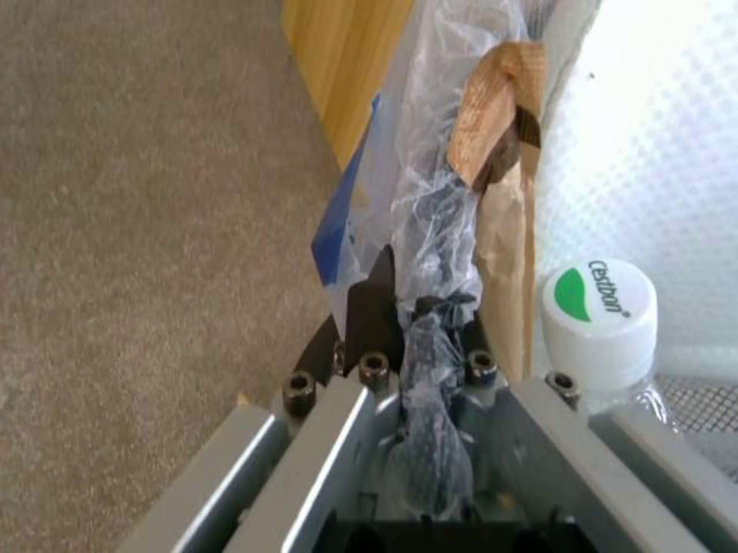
**Question:** is the spot at [264, 236] nearer to camera compared to the spot at [124, 332]
**Answer:** No.

**Question:** is the spot at [174, 30] nearer to camera compared to the spot at [216, 355]
**Answer:** No.

**Question:** is the spot at [287, 173] nearer to camera compared to the spot at [445, 374]
**Answer:** No.

**Question:** Please estimate how far the spot at [174, 30] lies from the spot at [287, 173]. Measure in m.
**Answer:** 0.240

**Question:** How far does the spot at [304, 51] lie from the point of view of this shot in m?
**Answer:** 0.601

**Question:** Report the point-to-point distance between the spot at [264, 236] and the spot at [124, 332]. Measure in m.
**Answer:** 0.169

